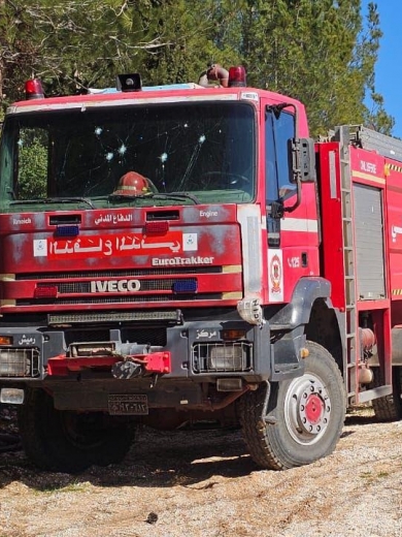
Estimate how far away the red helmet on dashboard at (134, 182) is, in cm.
763.7
